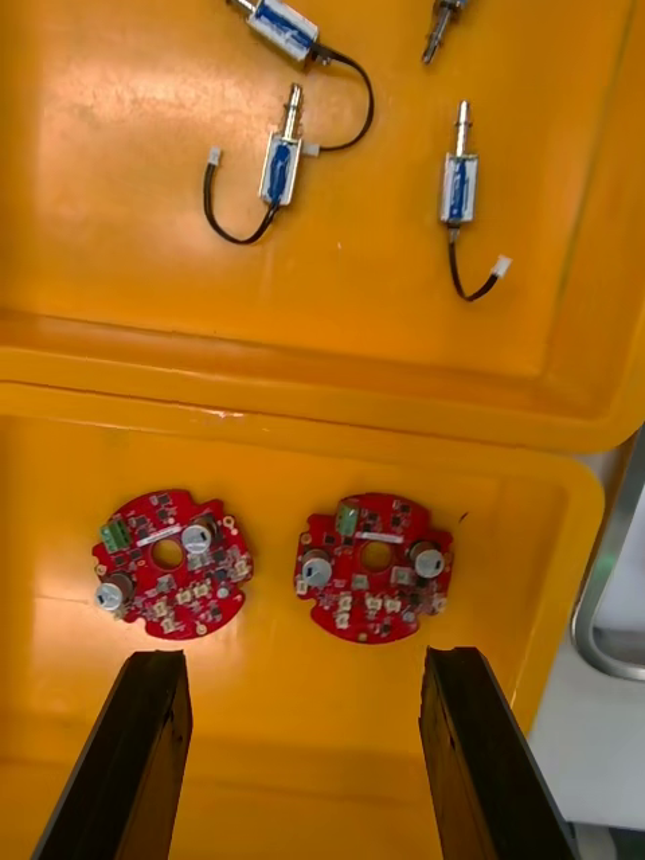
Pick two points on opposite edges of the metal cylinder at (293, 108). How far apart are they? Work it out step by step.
Actual size ≈ 2.4 cm
Endpoints: (288, 138), (298, 85)
Size in the image = √((298 - 288)² + (138 - 85)²) = 54 px
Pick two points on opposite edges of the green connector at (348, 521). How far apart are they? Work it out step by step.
Actual size ≈ 1.8 cm
Endpoints: (348, 503), (348, 535)
Size in the image = 535 - 503 = 32 px
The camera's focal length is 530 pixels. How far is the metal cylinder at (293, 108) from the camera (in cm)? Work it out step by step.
Distance = focal length × actual size / size in the image = 530 × 2.4 / 54 = 23.6 cm
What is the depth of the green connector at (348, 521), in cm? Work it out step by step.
Distance = focal length × actual size / size in the image = 530 × 1.8 / 32 = 29.8 cm
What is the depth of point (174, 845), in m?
0.329
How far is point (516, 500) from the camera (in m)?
0.287
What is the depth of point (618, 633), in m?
0.322
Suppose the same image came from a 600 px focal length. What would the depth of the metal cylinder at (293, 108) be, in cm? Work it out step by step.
Distance = focal length × actual size / size in the image = 600 × 2.4 / 54 = 26.7 cm
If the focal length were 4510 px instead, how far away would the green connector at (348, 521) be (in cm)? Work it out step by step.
Distance = focal length × actual size / size in the image = 4510 × 1.8 / 32 = 253.7 cm
